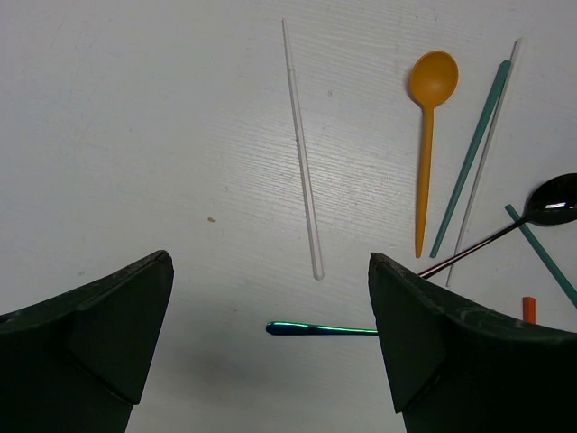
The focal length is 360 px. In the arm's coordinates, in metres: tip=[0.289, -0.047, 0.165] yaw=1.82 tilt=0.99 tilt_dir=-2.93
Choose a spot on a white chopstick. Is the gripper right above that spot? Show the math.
White chopstick: pixel (305, 176)
Spot straight below the gripper: (267, 257)
Error right in the picture ≈ 0.033 m
Error up in the picture ≈ 0.070 m
Picture right, in the arm's axes = (cos(yaw), sin(yaw)) = (cos(1.82), sin(1.82)) = (-0.247, 0.969)
Picture up, in the arm's axes = (-sin(yaw), cos(yaw)) = (-0.969, -0.247)
Move = error right × picture right + error up × picture up = 0.033 × (-0.247, 0.969) + 0.070 × (-0.969, -0.247) = (-0.076, 0.015) m
New position = tip + move = (0.289, -0.047) + (-0.076, 0.015) = (0.213, -0.032) m
Length of the move = √((-0.076)² + 0.015²) = 0.077 m
Lined up (within 0.02 m)? 0.077 ≥ 0.02, so no
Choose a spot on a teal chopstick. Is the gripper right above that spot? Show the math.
Teal chopstick: pixel (499, 80)
Spot straight below the gripper: (267, 257)
Error right in the picture ≈ 0.208 m
Error up in the picture ≈ 0.157 m
Picture right, in the arm's axes = (cos(yaw), sin(yaw)) = (cos(1.82), sin(1.82)) = (-0.247, 0.969)
Picture up, in the arm's axes = (-sin(yaw), cos(yaw)) = (-0.969, -0.247)
Move = error right × picture right + error up × picture up = 0.208 × (-0.247, 0.969) + 0.157 × (-0.969, -0.247) = (-0.204, 0.163) m
New position = tip + move = (0.289, -0.047) + (-0.204, 0.163) = (0.085, 0.116) m
Length of the move = √((-0.204)² + 0.163²) = 0.261 m
Lined up (within 0.02 m)? 0.261 ≥ 0.02, so no
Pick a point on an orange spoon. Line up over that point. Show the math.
Orange spoon: pixel (434, 80)
Spot straight below the gripper: (267, 257)
Error right in the picture ≈ 0.144 m
Error up in the picture ≈ 0.152 m
Picture right, in the arm's axes = (cos(yaw), sin(yaw)) = (cos(1.82), sin(1.82)) = (-0.247, 0.969)
Picture up, in the arm's axes = (-sin(yaw), cos(yaw)) = (-0.969, -0.247)
Move = error right × picture right + error up × picture up = 0.144 × (-0.247, 0.969) + 0.152 × (-0.969, -0.247) = (-0.183, 0.102) m
New position = tip + move = (0.289, -0.047) + (-0.183, 0.102) = (0.106, 0.055) m
Length of the move = √((-0.183)² + 0.102²) = 0.210 m
Lined up to begin with (within 0.02 m)? 0.210 ≥ 0.02, so no
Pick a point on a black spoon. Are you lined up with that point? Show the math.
Black spoon: pixel (552, 205)
Spot straight below the gripper: (267, 257)
Error right in the picture ≈ 0.239 m
Error up in the picture ≈ 0.043 m
Picture right, in the arm's axes = (cos(yaw), sin(yaw)) = (cos(1.82), sin(1.82)) = (-0.247, 0.969)
Picture up, in the arm's axes = (-sin(yaw), cos(yaw)) = (-0.969, -0.247)
Move = error right × picture right + error up × picture up = 0.239 × (-0.247, 0.969) + 0.043 × (-0.969, -0.247) = (-0.101, 0.221) m
New position = tip + move = (0.289, -0.047) + (-0.101, 0.221) = (0.188, 0.174) m
Length of the move = √((-0.101)² + 0.221²) = 0.243 m
Lined up (within 0.02 m)? 0.243 ≥ 0.02, so no
